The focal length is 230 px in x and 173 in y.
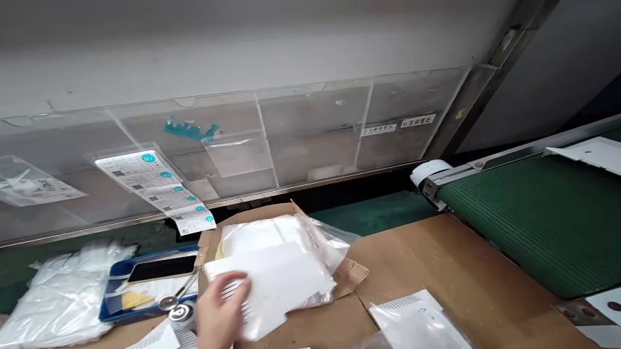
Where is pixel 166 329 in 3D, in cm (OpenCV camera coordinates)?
(-28.8, 40.5, 38.3)

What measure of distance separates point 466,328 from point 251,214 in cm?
64.3

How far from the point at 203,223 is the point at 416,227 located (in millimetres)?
636

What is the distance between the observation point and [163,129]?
415mm

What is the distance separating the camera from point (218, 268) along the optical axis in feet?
1.024

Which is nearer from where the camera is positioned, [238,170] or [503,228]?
[503,228]

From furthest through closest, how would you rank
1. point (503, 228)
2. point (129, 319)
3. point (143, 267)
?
1. point (143, 267)
2. point (129, 319)
3. point (503, 228)

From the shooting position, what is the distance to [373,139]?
1.925ft

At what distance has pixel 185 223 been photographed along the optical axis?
0.573 m

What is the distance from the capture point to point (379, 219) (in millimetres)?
718

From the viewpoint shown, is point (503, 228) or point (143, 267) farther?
point (143, 267)

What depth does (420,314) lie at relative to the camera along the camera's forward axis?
0.422m

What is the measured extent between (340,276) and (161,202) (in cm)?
47.6

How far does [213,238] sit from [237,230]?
7.3cm

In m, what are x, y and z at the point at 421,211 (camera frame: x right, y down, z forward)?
(0.359, 0.159, 0.721)

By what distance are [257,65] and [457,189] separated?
488 mm

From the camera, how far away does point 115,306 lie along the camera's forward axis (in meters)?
0.475

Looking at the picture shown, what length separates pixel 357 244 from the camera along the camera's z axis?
66.0cm

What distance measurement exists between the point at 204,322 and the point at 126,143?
393 mm

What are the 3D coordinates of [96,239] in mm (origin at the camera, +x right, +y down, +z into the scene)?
(-635, 254, 637)

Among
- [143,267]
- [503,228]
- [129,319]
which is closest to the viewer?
[503,228]

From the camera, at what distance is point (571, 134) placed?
0.515 m
